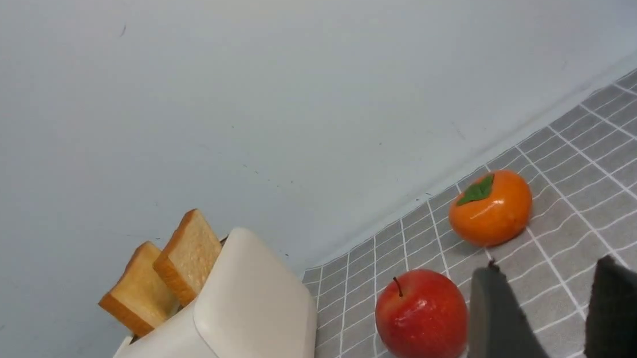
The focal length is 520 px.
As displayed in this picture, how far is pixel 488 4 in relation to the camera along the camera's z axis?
0.715 metres

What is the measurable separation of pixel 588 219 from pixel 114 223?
0.691 m

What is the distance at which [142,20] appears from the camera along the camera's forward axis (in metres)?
0.727

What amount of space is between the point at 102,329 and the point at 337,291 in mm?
456

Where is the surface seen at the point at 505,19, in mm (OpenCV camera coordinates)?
(263, -224, 722)

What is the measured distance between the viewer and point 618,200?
492 mm

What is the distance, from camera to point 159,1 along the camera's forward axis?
2.350 feet

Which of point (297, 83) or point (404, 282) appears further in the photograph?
point (297, 83)

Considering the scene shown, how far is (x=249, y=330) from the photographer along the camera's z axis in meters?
0.507

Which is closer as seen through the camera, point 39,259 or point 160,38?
point 160,38

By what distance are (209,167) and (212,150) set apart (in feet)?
0.093

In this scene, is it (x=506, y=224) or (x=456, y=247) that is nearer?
(x=506, y=224)

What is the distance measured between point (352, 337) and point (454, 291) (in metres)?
0.194

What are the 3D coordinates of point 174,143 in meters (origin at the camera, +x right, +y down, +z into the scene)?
(-0.218, -0.054, 0.800)

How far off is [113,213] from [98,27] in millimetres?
289

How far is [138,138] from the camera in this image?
79.7 centimetres

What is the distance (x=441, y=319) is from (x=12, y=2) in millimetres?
688

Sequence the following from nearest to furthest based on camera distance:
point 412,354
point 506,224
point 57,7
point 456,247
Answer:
1. point 412,354
2. point 506,224
3. point 456,247
4. point 57,7

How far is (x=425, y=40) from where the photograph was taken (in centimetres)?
73.7

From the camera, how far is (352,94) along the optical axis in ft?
2.522

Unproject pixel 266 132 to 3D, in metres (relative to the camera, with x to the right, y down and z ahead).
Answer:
(-0.078, -0.071, 0.793)

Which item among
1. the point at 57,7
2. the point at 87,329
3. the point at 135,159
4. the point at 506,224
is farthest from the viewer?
the point at 87,329

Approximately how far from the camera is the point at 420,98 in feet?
2.526
